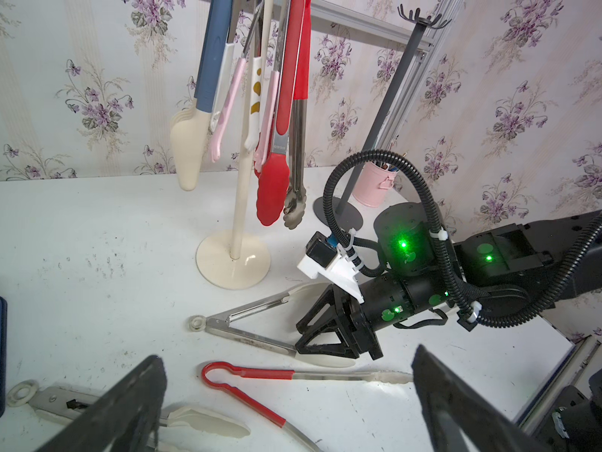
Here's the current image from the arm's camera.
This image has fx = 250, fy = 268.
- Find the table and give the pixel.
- (90, 234)
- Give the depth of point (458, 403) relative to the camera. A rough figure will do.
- 0.07 metres.
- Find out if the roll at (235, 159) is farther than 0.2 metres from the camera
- Not in frame.
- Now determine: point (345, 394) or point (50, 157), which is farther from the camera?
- Point (50, 157).
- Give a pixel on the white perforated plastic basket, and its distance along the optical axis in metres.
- No white perforated plastic basket in this image.
